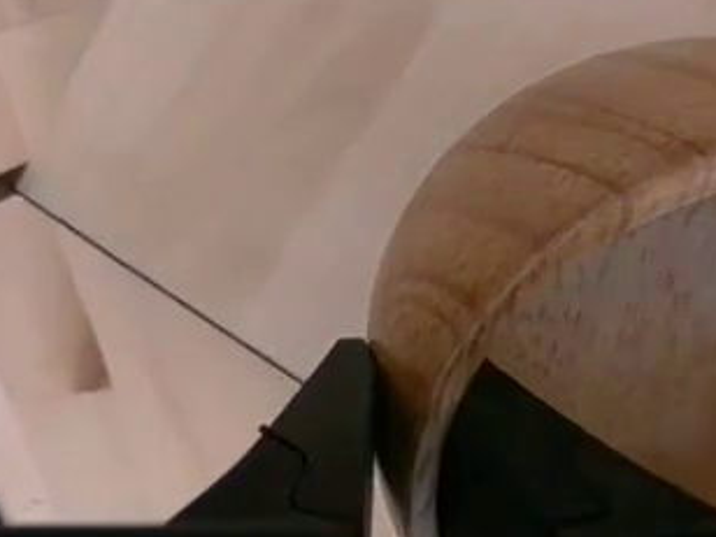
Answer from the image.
Point (36, 459) and point (191, 89) differ in depth, and the closer of them is point (191, 89).
The camera sees point (326, 493) at a depth of 6.2 centimetres.
In the real scene, point (191, 89) and point (391, 12) are separated by 5.4 centimetres, point to point.
Of point (401, 331) and point (391, 12), the one sitting further away is point (391, 12).
The distance between the lens and point (3, 305) is 27.1 centimetres.
Point (3, 305) lies at a distance from point (401, 331) of about 22.3 centimetres.
